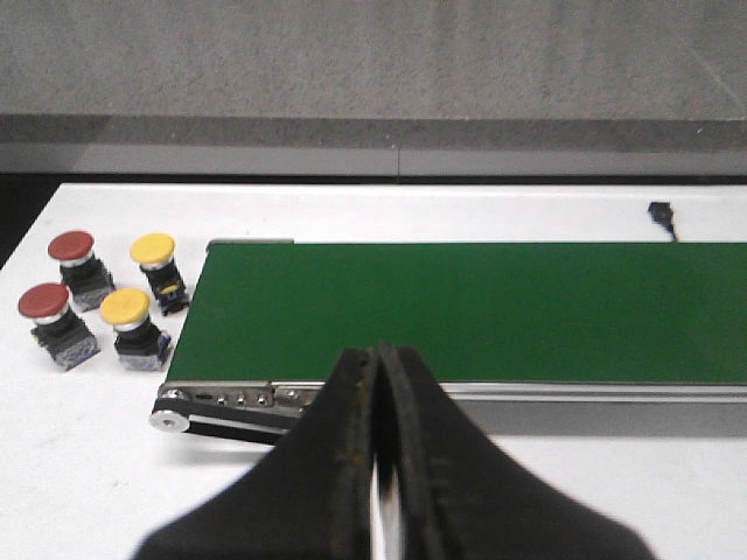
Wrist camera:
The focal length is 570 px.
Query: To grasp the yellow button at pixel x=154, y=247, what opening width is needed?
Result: 3.7cm.
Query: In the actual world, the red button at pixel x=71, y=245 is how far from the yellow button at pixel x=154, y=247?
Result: 7.4cm.
